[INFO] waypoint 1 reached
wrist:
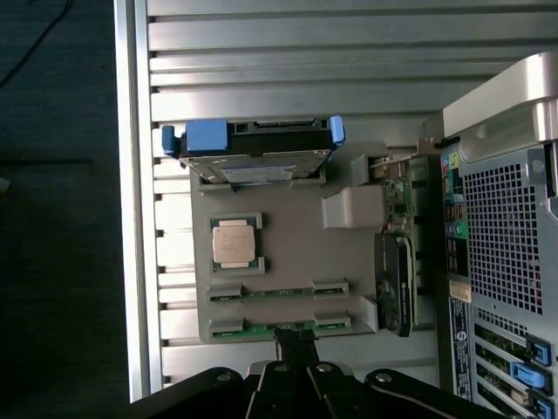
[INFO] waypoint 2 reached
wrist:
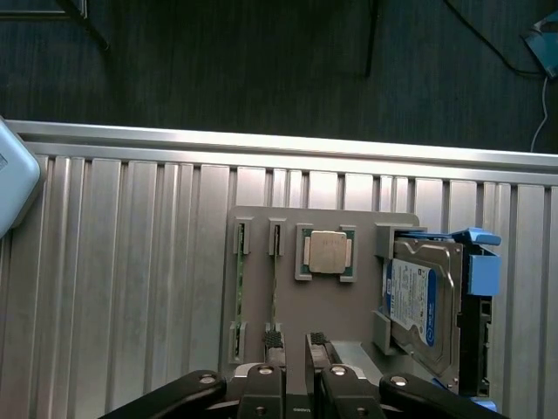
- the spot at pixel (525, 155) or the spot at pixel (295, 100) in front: the spot at pixel (525, 155)
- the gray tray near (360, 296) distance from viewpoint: 37.1cm
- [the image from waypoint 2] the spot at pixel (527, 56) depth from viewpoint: 132.6cm
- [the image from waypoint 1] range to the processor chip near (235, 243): 35.6cm
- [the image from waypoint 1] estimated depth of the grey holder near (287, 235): 37.1cm
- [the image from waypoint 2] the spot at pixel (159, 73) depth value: 122.9cm
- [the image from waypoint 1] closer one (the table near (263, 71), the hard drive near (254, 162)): the hard drive
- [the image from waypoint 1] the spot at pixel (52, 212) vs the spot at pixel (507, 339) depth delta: 93.7cm
